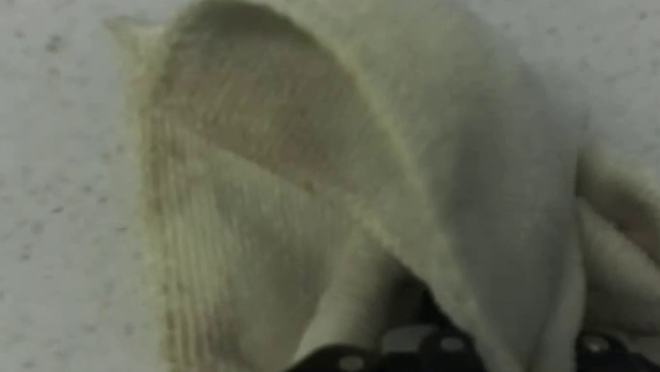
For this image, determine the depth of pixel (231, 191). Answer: 15.9 centimetres
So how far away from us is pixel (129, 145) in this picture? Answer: 16.2 centimetres
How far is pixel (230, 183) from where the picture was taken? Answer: 15.9 centimetres
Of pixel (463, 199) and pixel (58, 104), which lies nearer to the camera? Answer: pixel (463, 199)
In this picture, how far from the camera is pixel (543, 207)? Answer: 14.3 centimetres
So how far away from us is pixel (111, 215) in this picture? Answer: 16.4 centimetres
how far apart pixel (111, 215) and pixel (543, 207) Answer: 9.5 centimetres
